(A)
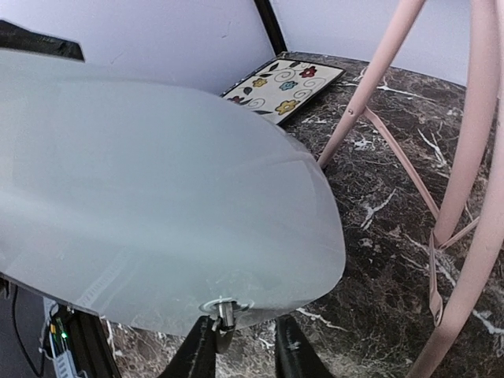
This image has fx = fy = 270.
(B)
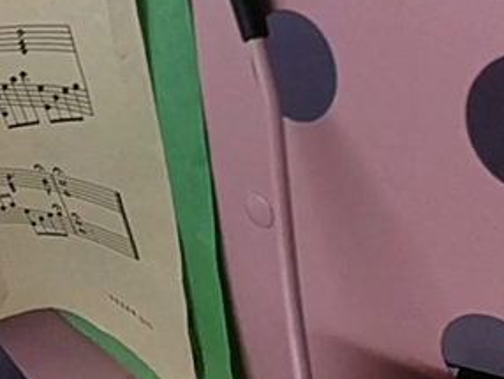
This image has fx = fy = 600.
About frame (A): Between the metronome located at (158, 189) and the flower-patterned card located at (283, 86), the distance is 52 centimetres.
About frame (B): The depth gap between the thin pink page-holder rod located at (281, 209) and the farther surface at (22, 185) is 7 centimetres.
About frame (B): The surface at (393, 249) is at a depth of 10 centimetres.
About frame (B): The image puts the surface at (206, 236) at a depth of 14 centimetres.
